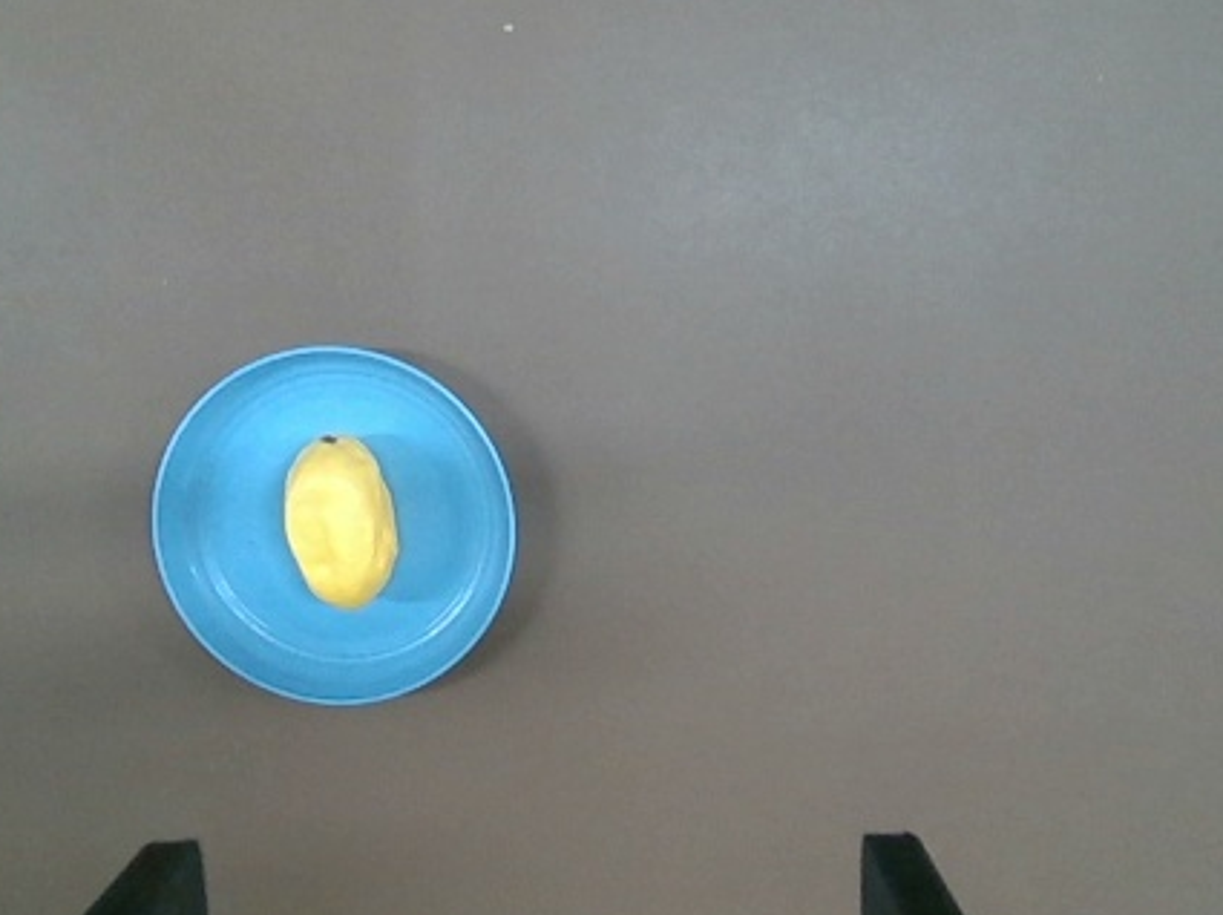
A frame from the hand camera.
Width-wise, the plate at column 234, row 582 comes in at 19.6 centimetres.
